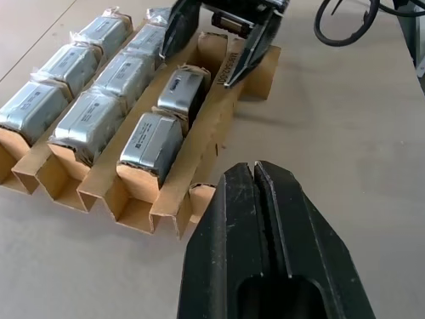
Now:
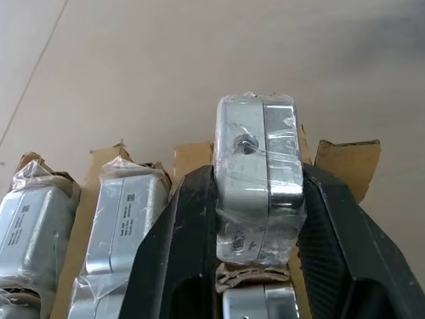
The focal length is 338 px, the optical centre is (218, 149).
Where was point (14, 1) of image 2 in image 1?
out of view
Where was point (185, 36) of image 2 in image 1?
out of view
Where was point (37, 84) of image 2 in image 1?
out of view
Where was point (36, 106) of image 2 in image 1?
out of view
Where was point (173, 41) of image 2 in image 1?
out of view
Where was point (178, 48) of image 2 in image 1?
out of view
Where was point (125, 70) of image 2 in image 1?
out of view
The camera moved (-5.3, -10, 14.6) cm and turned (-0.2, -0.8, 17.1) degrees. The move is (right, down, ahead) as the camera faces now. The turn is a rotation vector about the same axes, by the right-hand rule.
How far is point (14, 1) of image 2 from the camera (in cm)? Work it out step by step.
In image 1: out of view, so can't triangulate
Depth ~ 36.7 cm
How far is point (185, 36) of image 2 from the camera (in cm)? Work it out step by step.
In image 1: out of view, so can't triangulate
Depth ~ 27.0 cm
